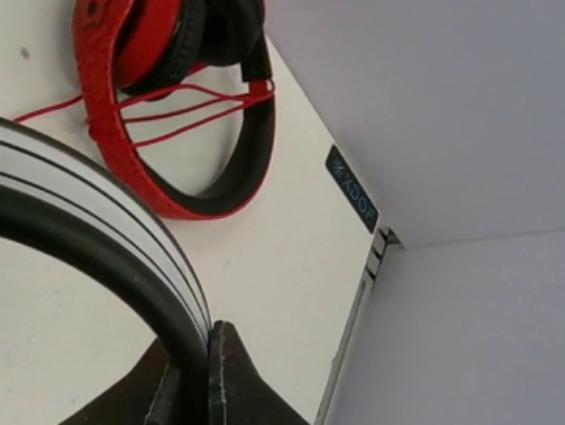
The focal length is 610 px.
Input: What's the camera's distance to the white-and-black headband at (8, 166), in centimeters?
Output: 9.1
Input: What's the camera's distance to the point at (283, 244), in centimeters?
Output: 55.3
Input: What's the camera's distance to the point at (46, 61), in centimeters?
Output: 38.3
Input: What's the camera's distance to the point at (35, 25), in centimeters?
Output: 38.1
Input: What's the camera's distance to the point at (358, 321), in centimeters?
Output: 67.3
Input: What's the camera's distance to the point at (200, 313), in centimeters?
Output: 11.6
